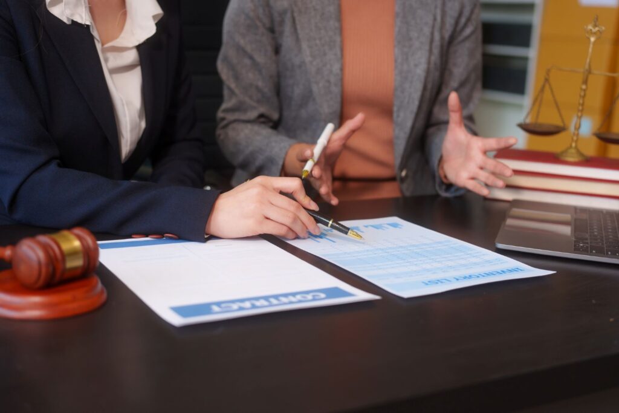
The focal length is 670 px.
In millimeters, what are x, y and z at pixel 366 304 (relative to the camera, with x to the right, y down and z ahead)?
(60, 104, 715)

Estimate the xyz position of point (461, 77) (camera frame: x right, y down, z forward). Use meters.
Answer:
(0.36, -0.30, 1.57)

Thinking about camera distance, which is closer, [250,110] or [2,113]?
[2,113]

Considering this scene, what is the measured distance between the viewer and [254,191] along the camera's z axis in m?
0.92

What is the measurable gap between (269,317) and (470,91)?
3.60 feet

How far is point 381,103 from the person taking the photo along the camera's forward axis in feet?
5.02

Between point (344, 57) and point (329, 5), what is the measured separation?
0.12 meters

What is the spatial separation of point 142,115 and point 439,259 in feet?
2.05

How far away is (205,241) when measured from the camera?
0.90 meters

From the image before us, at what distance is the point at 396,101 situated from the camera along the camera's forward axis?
1506 millimetres

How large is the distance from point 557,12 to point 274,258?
8.42ft

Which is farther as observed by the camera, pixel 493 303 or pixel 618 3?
pixel 618 3

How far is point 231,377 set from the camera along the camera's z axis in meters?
0.54

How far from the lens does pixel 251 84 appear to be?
1.49 m

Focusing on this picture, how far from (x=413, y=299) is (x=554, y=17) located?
103 inches

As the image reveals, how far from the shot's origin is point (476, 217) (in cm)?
116

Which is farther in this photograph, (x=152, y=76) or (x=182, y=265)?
(x=152, y=76)

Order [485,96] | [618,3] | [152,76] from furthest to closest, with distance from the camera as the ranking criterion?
[485,96], [618,3], [152,76]

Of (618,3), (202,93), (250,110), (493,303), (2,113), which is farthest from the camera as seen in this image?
(618,3)

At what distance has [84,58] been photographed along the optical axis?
3.52 feet

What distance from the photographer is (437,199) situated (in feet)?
4.27

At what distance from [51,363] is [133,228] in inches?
14.9

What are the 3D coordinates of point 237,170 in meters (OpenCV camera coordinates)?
(-0.17, -0.08, 1.58)
